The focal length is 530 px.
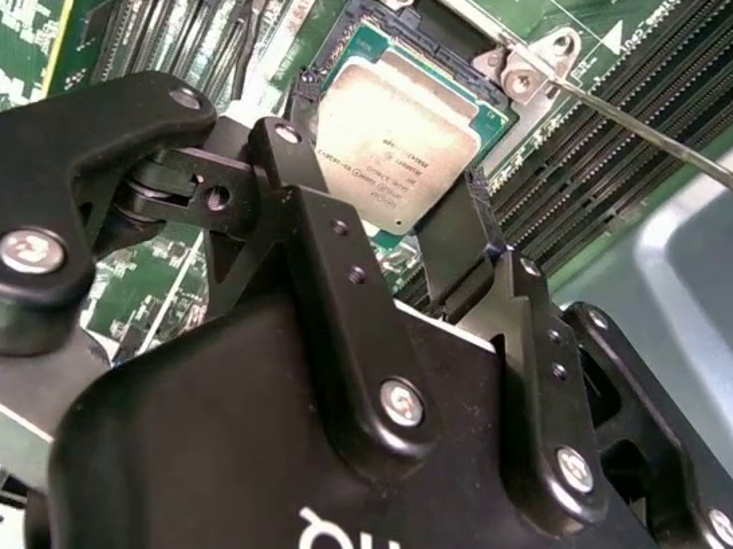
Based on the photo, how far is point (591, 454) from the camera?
82 mm

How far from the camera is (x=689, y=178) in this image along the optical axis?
167 millimetres

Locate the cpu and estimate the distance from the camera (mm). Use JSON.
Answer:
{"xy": [391, 142], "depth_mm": 144}

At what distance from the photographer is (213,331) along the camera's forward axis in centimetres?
7.1

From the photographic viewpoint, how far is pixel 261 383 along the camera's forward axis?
0.222 ft

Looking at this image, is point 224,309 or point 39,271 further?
point 224,309

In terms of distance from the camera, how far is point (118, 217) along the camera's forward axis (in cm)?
10.0

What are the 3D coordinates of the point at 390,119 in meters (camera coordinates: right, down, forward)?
(0.006, -0.041, 0.140)

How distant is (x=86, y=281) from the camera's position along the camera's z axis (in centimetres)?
6.3

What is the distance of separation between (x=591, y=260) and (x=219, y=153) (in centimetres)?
13.4

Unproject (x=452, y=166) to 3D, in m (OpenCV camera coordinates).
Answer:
(0.024, -0.030, 0.150)

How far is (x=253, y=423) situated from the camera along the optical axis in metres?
0.063

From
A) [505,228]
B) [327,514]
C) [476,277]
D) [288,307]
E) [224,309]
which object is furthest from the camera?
[505,228]

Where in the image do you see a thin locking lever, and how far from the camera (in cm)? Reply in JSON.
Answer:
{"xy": [670, 142], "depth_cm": 10.3}

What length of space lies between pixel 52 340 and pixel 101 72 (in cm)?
10.9

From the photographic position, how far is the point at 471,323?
4.87 inches

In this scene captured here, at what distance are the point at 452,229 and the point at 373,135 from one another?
34mm

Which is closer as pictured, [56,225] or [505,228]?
[56,225]
